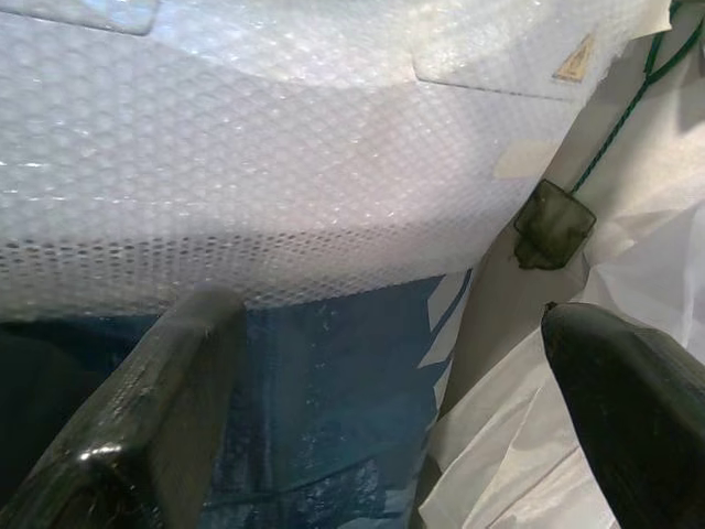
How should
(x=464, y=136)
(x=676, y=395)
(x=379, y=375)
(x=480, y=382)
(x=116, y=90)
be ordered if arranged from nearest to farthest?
(x=676, y=395), (x=116, y=90), (x=464, y=136), (x=379, y=375), (x=480, y=382)

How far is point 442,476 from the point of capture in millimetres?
621

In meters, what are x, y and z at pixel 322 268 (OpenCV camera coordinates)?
(-0.024, 0.003, 0.325)

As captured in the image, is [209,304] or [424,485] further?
[424,485]

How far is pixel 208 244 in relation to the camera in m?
0.263

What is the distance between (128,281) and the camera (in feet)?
0.847

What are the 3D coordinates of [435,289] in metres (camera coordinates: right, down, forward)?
(0.082, 0.025, 0.459)

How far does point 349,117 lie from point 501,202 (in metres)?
0.213

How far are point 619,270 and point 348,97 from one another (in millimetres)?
314

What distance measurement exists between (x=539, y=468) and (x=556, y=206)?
297 mm

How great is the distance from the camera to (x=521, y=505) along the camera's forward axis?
48.9 cm

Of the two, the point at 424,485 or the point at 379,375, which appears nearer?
the point at 379,375

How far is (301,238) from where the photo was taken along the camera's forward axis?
29.5 centimetres

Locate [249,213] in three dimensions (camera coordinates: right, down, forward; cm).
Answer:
(-6.2, -3.0, 26.1)

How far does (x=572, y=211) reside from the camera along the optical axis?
517 mm

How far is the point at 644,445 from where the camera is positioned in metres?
0.068

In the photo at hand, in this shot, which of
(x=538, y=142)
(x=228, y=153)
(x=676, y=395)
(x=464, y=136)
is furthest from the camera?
(x=538, y=142)

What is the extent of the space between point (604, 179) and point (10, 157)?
523 millimetres

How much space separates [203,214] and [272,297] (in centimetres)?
9.3

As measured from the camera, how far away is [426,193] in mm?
330

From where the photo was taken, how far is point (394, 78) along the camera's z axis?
252 mm

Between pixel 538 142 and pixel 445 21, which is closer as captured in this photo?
pixel 445 21

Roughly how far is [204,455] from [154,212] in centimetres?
18.9
